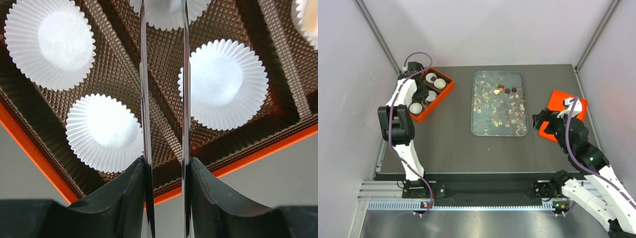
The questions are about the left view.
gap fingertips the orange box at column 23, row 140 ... 12.1 cm.
